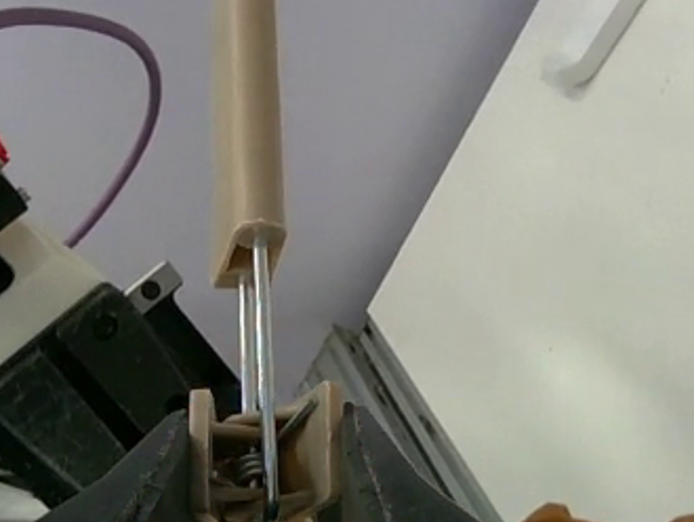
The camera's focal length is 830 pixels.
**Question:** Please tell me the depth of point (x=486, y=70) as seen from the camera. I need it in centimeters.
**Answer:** Looks like 78.7 cm.

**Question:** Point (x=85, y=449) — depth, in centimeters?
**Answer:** About 23.5 cm from the camera.

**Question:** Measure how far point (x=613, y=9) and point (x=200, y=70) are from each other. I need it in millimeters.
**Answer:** Looks like 332 mm.

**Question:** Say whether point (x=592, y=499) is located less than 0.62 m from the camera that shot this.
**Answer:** Yes.

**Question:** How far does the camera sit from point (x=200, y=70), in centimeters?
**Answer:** I'd say 72.0 cm.

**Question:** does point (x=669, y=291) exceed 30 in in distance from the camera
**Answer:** No.

